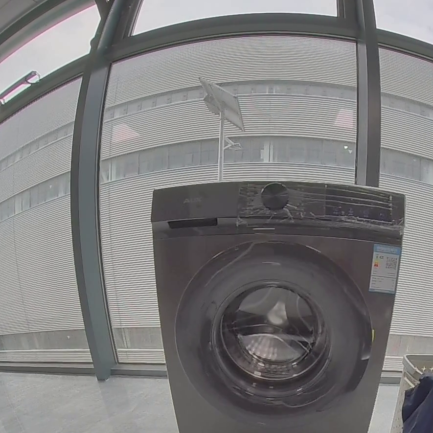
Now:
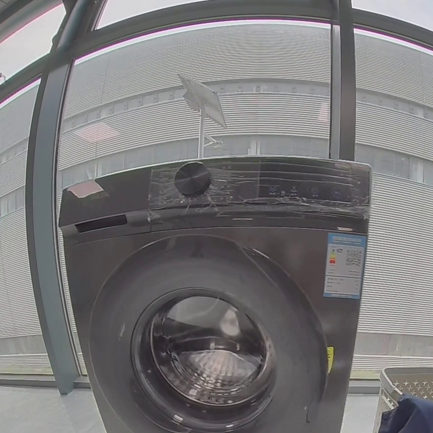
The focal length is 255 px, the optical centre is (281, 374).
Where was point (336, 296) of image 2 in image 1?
[378, 291]
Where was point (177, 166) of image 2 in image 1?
[261, 184]
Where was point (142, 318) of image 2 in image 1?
[223, 302]
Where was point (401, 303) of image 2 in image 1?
[417, 301]
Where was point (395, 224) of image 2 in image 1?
[413, 230]
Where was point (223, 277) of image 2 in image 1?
[294, 273]
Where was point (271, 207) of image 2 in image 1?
[334, 222]
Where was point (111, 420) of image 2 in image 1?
[179, 391]
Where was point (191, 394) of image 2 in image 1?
[255, 368]
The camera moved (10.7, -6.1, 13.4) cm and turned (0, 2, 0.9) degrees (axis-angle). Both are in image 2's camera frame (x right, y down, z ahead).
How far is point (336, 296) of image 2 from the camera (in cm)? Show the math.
Match in image 1: (378, 291)
Lens distortion: too large to triangulate
Depth ≈ 43.1 cm
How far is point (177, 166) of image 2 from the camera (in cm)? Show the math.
Match in image 1: (261, 184)
Lens distortion: too large to triangulate
Depth ≈ 33.0 cm
